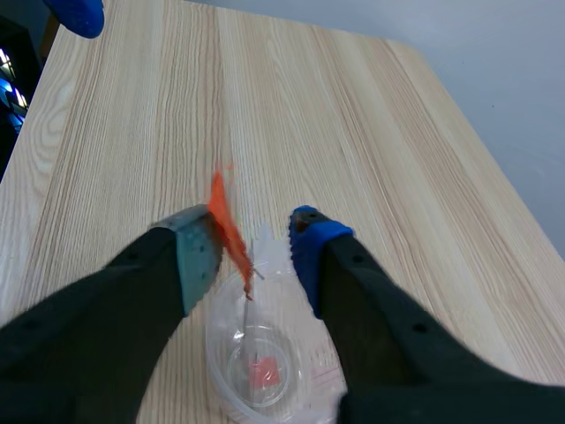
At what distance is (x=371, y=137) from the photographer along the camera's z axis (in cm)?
46.2

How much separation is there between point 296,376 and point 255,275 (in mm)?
89

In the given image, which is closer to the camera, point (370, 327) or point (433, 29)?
point (370, 327)

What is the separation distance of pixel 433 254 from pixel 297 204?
158 mm

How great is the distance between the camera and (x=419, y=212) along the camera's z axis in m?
0.404

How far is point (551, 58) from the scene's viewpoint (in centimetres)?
58.7

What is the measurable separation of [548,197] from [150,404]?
86.6cm

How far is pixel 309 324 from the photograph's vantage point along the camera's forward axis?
28.9 centimetres

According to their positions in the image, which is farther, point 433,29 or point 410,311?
point 433,29

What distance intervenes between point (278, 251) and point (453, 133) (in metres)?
0.361

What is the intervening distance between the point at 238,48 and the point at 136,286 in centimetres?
49.7

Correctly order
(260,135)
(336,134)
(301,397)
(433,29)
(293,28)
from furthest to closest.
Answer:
(433,29) > (293,28) > (336,134) > (260,135) > (301,397)

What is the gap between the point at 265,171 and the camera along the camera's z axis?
37.9 centimetres

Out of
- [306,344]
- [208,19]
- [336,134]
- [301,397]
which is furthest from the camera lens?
[208,19]

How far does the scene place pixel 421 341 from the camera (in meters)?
0.061

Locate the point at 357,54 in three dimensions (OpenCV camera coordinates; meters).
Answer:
(0.118, -0.267, 0.589)

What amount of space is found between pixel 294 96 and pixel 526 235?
0.350 m

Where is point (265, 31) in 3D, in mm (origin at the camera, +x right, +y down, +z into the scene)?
(-37, -287, 552)

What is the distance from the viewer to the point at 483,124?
703 millimetres

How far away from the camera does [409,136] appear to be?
1.598 ft

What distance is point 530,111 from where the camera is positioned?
654 mm

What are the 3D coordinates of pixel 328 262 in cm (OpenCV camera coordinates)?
(1.1, 1.5, 9.7)

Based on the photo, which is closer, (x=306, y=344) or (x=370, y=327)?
(x=370, y=327)
